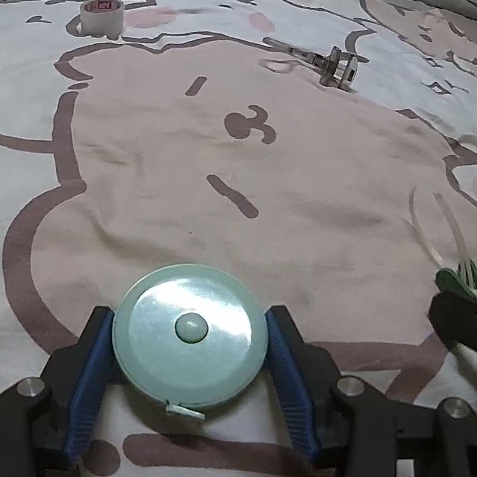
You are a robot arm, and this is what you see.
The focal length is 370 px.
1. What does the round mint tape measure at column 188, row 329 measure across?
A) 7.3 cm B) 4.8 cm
B
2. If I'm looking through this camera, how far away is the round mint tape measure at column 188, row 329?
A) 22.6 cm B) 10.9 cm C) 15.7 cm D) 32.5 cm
B
